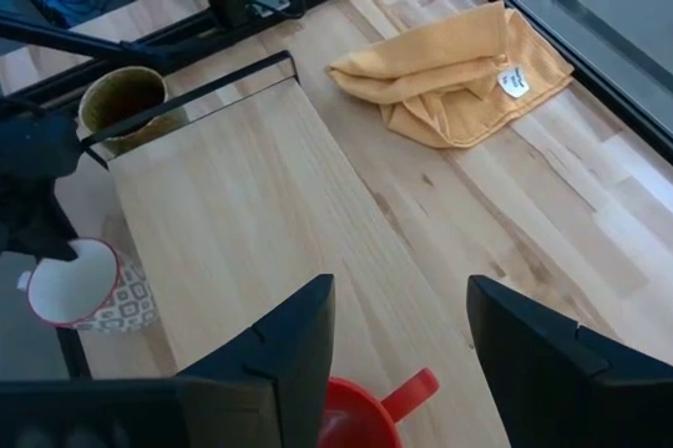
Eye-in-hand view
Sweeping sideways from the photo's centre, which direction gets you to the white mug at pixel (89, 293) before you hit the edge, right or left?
left
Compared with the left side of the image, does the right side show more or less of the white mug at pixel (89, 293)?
less
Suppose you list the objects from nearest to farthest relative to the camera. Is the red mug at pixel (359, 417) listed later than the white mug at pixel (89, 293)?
no
